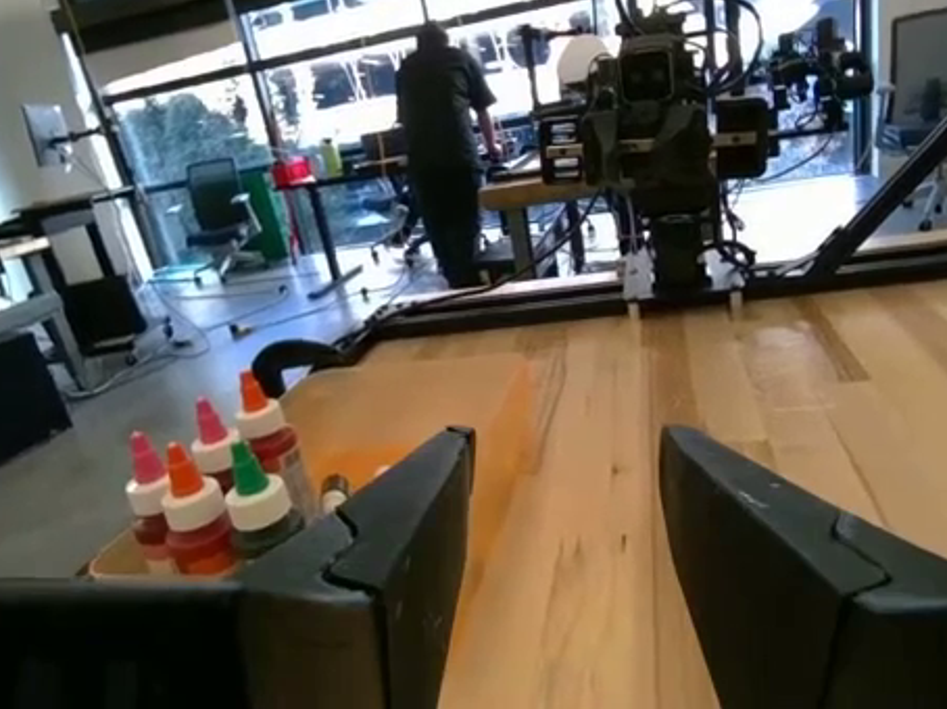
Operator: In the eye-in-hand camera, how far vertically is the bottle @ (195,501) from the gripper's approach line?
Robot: 11.9 centimetres down
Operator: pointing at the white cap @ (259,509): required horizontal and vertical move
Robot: 12.3 centimetres left, 12.0 centimetres down
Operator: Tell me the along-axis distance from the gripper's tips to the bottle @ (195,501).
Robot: about 16.9 centimetres
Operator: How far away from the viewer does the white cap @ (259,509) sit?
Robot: about 30.6 centimetres
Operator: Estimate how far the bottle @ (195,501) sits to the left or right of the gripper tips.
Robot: 15.5 centimetres left
